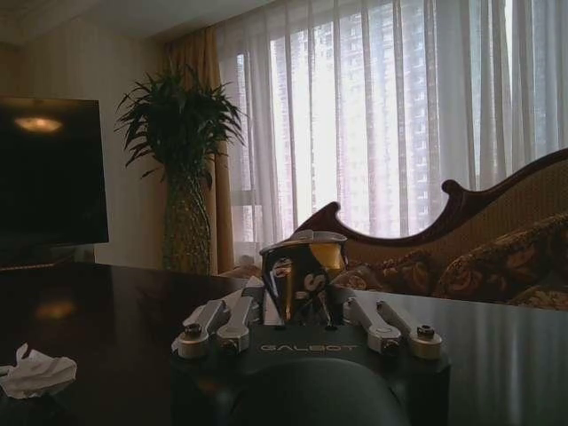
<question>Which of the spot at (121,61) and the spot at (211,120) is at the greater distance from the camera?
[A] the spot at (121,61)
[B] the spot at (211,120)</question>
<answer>A</answer>
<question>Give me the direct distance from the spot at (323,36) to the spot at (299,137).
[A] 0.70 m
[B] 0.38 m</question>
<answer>A</answer>
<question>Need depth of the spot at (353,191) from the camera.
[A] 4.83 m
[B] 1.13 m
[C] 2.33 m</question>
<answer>C</answer>
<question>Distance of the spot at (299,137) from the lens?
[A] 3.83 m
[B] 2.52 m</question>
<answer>B</answer>
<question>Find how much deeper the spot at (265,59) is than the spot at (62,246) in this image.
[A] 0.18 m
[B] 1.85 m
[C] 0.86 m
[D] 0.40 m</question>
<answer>D</answer>
